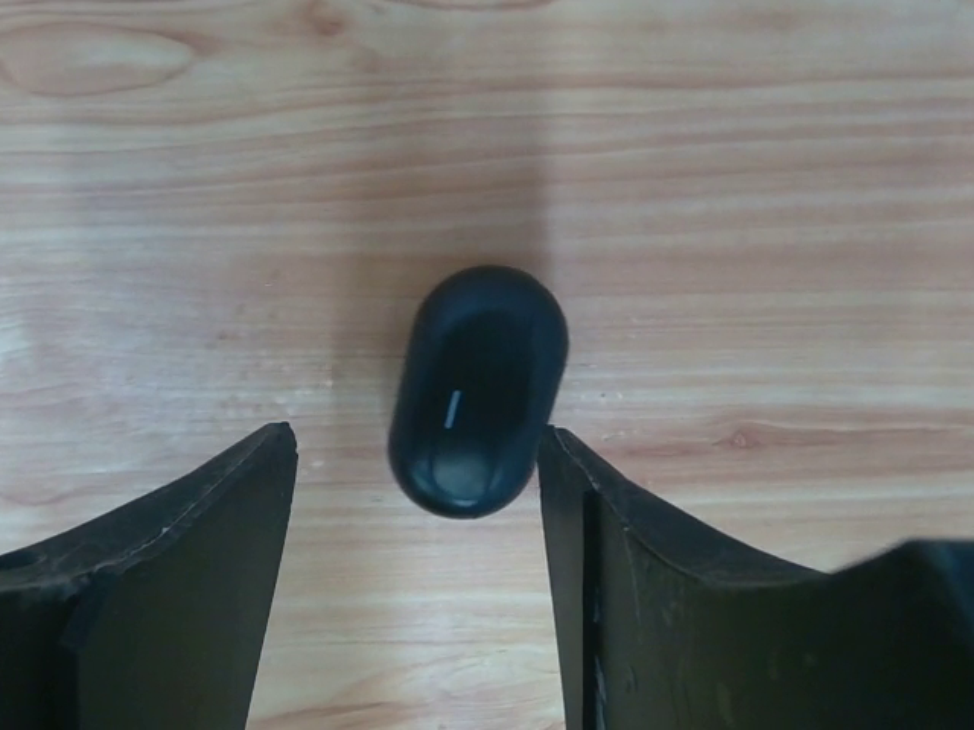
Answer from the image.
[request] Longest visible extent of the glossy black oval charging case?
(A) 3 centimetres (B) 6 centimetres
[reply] (B) 6 centimetres
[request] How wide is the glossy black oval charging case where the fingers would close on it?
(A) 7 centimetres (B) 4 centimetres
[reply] (B) 4 centimetres
